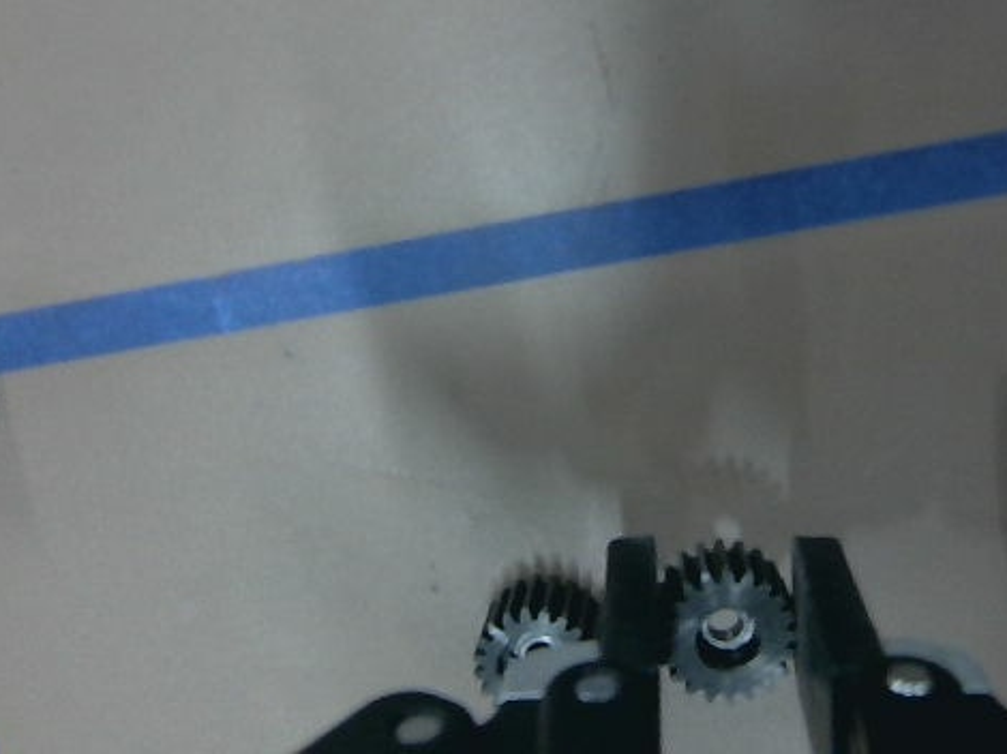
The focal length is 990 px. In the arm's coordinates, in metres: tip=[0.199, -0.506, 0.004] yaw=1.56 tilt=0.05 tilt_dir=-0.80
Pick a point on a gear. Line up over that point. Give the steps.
Gear: pixel (733, 605)
Where the gripper would land: (723, 600)
Gap right in the picture ≈ 0.001 m
Gap up in the picture ≈ 0.005 m
Picture right, in the arm's axes = (cos(yaw), sin(yaw)) = (cos(1.56), sin(1.56)) = (0.011, 1.000)
Picture up, in the arm's axes = (-sin(yaw), cos(yaw)) = (-1.000, 0.011)
Move = gap right × picture right + gap up × picture up = 0.001 × (0.011, 1.000) + 0.005 × (-1.000, 0.011) = (-0.005, 0.001) m
Goal = tip + move = (0.199, -0.506) + (-0.005, 0.001) = (0.194, -0.505) m
Distance to move = √((-0.005)² + 0.001²) = 0.005 m
Lined up already (within 0.02 m)? 0.005 < 0.02, so yes
